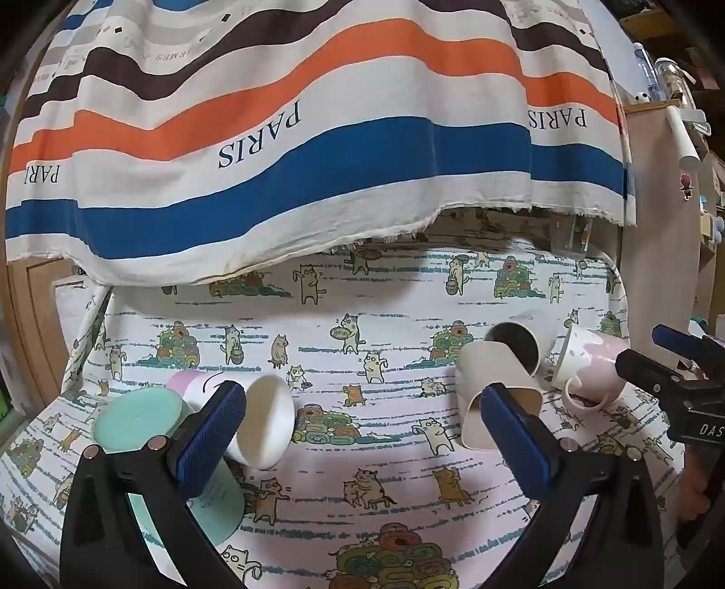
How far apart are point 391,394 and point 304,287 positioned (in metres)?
0.17

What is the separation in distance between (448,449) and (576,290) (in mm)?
383

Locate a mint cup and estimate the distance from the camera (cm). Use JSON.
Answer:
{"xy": [136, 422], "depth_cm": 10.8}

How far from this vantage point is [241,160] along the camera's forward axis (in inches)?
10.56

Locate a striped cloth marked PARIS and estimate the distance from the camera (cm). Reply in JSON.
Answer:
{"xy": [295, 150], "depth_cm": 23.0}

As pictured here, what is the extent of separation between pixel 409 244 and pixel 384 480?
313 millimetres

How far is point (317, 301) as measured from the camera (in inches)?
13.75

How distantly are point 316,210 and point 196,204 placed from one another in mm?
156

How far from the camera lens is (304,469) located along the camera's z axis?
0.19 meters

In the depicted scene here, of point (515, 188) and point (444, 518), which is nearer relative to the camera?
point (444, 518)

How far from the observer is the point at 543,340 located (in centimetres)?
28.5

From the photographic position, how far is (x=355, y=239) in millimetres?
245

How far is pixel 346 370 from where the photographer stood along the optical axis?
1.141ft

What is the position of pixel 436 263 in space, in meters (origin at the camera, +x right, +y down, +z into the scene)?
(0.098, -0.052, 0.355)

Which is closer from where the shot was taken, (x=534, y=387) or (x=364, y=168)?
(x=534, y=387)

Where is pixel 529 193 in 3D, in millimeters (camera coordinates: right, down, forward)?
(208, -135, 280)

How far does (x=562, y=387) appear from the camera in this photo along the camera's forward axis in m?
0.25

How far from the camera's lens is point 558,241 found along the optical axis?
0.39 meters

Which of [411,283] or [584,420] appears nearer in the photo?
[584,420]
